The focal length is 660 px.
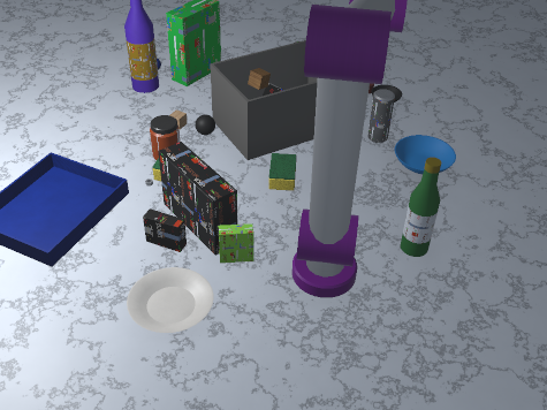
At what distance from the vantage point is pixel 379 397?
3.773ft

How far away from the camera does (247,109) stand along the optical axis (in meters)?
1.557

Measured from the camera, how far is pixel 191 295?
51.59 inches

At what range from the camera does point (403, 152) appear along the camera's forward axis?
1.669 m

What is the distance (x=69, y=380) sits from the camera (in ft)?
3.812

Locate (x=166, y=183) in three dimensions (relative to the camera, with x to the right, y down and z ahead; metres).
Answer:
(-0.235, -0.047, 1.458)

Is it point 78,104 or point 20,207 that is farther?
point 78,104

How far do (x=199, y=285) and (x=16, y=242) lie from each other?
1.293ft

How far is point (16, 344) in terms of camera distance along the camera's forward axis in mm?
1216

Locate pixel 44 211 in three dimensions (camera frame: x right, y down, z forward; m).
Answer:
(-0.512, 0.014, 1.488)

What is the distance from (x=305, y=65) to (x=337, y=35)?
6.0 cm

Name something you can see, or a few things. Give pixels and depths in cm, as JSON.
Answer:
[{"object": "box", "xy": [197, 194], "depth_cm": 134.6}, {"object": "bottle", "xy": [141, 44], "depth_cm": 177.9}, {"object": "bowl", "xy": [422, 149], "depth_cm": 168.7}]

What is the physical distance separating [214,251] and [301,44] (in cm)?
67.7

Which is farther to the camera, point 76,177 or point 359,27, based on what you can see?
point 76,177

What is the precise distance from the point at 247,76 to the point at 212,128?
0.558 ft

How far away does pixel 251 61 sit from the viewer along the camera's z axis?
5.653 feet

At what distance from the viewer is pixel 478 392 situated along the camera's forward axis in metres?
1.163

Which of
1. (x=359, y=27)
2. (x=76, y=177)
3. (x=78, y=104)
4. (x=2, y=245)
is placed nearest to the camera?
(x=359, y=27)
